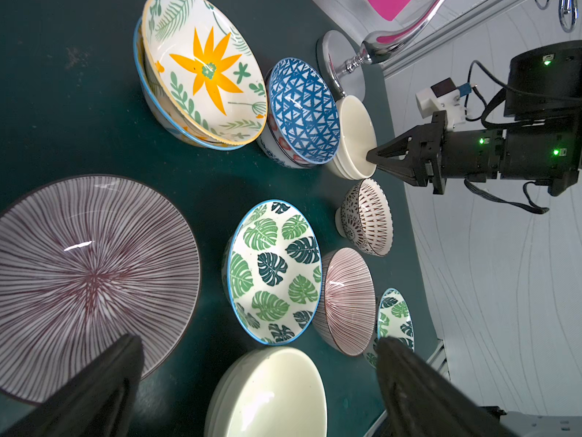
- lateral correction for the pink-striped bowl at pixel (345,320): right
- distance from fingertips to the blue-rimmed bowl at pixel (272,262): 18.2 cm
- approach-axis distance from fingertips to the pink-striped bowl at pixel (345,320): 16.4 cm
